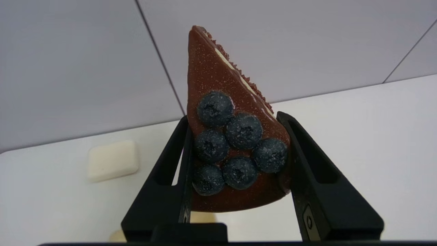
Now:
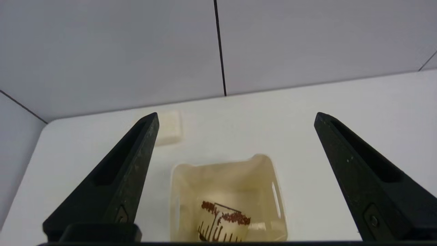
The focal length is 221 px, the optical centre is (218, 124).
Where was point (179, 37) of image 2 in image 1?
[119, 69]
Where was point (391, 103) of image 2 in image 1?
[353, 121]
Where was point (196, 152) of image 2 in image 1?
hidden
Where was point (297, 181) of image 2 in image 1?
[255, 213]
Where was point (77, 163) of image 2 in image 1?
[27, 201]
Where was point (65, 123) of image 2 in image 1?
[15, 156]
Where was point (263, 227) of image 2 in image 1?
out of view
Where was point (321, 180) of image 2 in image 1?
[279, 211]
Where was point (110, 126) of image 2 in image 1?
[63, 157]
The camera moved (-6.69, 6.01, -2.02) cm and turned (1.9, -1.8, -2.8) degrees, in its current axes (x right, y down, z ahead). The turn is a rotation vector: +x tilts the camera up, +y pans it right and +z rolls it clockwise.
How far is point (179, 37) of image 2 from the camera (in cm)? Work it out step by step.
Same point in image 1: (119, 69)
Lens distortion: small
Corrected for the turn = (119, 69) rotated by (-1.9, 1.8, 2.8) degrees = (131, 73)
Disparity in x = 131 - 179 = -48 px
Pixels from centre = 131 - 218 = -87 px
Depth = (focal length * move right - pixels from centre * move ahead) / disparity = (221 * (-6.69) - (-87) * (-2.02)) / (-48) = (-1478.49 - 175.74) / (-48) = -1654.23 / (-48) = 34.5 cm
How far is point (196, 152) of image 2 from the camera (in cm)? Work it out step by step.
Same point in image 1: hidden, so can't triangulate
Depth by eye: about 39.9 cm
